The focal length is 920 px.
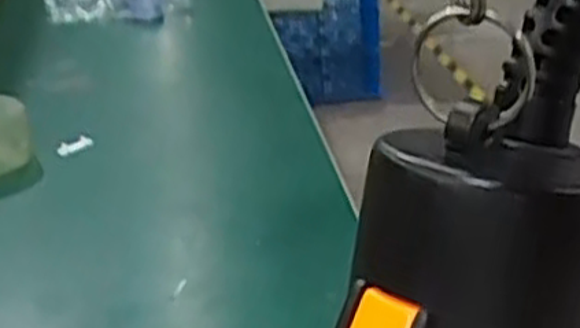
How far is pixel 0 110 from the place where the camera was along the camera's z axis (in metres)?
0.96

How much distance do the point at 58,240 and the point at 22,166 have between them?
0.12 meters

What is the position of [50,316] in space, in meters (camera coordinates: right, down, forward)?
(-0.185, 0.119, 0.730)

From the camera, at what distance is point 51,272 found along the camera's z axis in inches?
31.27

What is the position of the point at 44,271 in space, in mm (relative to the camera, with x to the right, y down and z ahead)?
(-204, 90, 792)

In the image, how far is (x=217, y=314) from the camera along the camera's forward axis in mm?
682

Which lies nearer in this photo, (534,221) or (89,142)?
(534,221)

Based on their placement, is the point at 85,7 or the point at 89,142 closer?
the point at 89,142

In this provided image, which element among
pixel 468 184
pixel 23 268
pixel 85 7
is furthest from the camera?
pixel 85 7

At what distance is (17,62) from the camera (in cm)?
120.5

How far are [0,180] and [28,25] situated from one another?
493 mm

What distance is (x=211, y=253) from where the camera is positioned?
77.5cm

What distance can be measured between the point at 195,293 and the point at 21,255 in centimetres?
16.8

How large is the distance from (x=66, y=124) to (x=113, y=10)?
0.43 meters

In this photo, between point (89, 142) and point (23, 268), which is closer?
point (23, 268)

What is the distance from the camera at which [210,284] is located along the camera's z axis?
0.73 metres

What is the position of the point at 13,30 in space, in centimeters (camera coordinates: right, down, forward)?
(-36.5, -17.5, 128.3)

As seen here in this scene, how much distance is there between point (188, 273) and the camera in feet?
2.52

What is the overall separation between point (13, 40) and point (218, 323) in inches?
28.10

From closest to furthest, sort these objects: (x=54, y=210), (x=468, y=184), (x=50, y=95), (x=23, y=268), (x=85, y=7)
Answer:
1. (x=468, y=184)
2. (x=23, y=268)
3. (x=54, y=210)
4. (x=50, y=95)
5. (x=85, y=7)

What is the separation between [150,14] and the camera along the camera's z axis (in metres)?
1.46

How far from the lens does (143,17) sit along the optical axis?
1456 mm

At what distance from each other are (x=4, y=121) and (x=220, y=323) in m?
0.40
